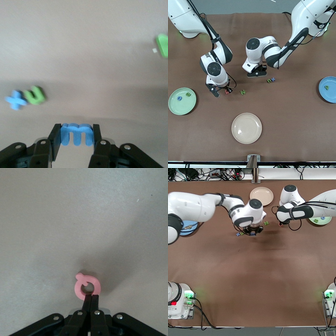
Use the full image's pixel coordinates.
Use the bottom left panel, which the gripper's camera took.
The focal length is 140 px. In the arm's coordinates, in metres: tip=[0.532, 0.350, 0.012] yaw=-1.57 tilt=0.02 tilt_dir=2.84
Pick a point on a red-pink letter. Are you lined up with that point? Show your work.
Red-pink letter: pixel (86, 287)
Where the gripper would land: (92, 296)
Offset right in the picture ≈ -0.007 m
Offset up in the picture ≈ 0.013 m
Picture right, in the arm's axes = (cos(yaw), sin(yaw)) = (cos(-1.57), sin(-1.57)) = (0.001, -1.000)
Picture up, in the arm's axes = (-sin(yaw), cos(yaw)) = (1.000, 0.001)
Move = offset right · picture right + offset up · picture up = -0.007 · (0.001, -1.000) + 0.013 · (1.000, 0.001) = (0.013, 0.007) m
Goal = tip + move = (0.532, 0.350) + (0.013, 0.007) = (0.545, 0.357) m
Distance to move = √(0.013² + 0.007²) = 0.015 m
Lined up (within 0.02 m)? 0.015 < 0.02, so yes
